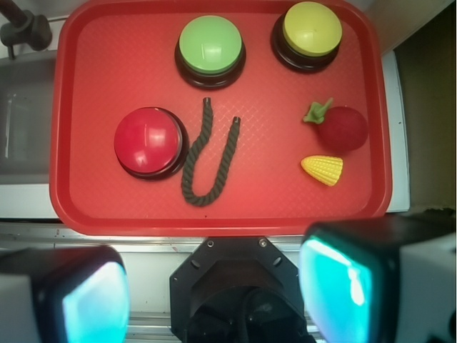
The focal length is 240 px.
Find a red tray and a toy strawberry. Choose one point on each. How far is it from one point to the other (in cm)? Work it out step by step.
Red tray: at (78, 207), depth: about 28.0 cm
Toy strawberry: at (341, 127), depth: about 25.9 cm
Difference in the image plane: about 32.2 cm
Depth difference = 28.0 - 25.9 = 2.1 cm
Straight-line distance = sqrt(difference in the image plane^2 + depth difference^2) = sqrt(32.2^2 + 2.1^2) = 32.3 cm
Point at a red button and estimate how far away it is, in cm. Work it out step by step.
Pixel: (148, 141)
Edges: (113, 143), (186, 143)
Span in pixels = 186 - 113 = 73 px
True span: about 8.0 cm
Distance from the camera = focal length * true span / span in pixels = 240 * 8.0 / 73 = 26.3 cm
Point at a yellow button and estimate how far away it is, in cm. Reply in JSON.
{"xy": [310, 28], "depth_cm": 25.9}
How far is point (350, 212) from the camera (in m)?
0.288
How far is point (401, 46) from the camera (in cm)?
29.3
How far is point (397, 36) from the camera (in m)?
0.266
